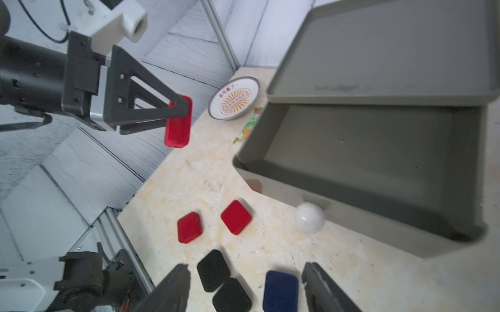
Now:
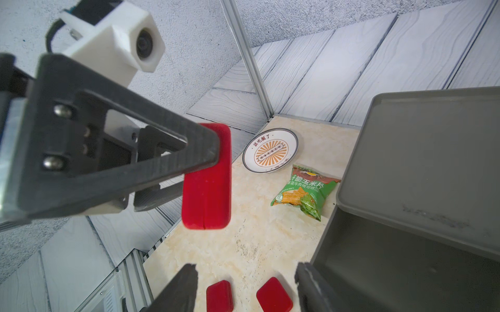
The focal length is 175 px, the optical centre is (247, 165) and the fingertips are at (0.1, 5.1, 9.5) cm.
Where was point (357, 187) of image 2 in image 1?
[287, 83]
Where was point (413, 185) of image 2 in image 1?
[327, 71]
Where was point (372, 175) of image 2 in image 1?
[299, 71]
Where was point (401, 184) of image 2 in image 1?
[318, 72]
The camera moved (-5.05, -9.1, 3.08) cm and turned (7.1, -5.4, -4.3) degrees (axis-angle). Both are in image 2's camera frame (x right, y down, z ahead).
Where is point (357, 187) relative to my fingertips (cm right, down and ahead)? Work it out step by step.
Same point in image 1: (287, 83)
Lens distortion: small, but non-square pixels can throw off triangulation
Estimated depth ≈ 20.2 cm
Right of the camera ≈ 12.8 cm
Down from the camera ≈ 2.3 cm
Offset = (right, down, depth) − fingertips = (12.8, 2.3, 20.2) − (0.1, 5.1, 9.5) = (12.7, -2.8, 10.7) cm
Between the fingers? no
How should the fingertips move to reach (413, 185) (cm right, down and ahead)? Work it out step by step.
Same point in image 1: (327, 71)
Lens distortion: small, but non-square pixels can throw off triangulation
Estimated depth ≈ 18.1 cm
Right of the camera ≈ 17.3 cm
Down from the camera ≈ 1.8 cm
Offset = (right, down, depth) − fingertips = (17.3, 1.8, 18.1) − (0.1, 5.1, 9.5) = (17.2, -3.3, 8.6) cm
Between the fingers? no
